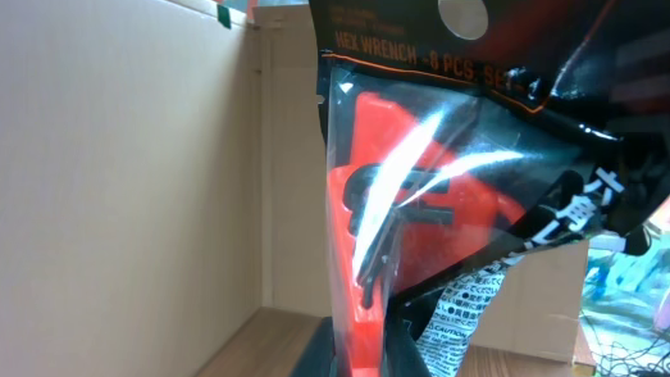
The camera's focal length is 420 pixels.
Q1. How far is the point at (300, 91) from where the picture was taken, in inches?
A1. About 39.8 inches.

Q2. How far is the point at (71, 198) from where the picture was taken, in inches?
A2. About 22.4 inches.

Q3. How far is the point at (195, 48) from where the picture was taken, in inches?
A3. About 30.3 inches.

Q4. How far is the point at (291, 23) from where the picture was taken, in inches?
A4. About 38.7 inches.

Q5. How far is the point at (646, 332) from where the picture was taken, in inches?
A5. About 77.0 inches.

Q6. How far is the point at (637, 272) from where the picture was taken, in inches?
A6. About 75.6 inches.

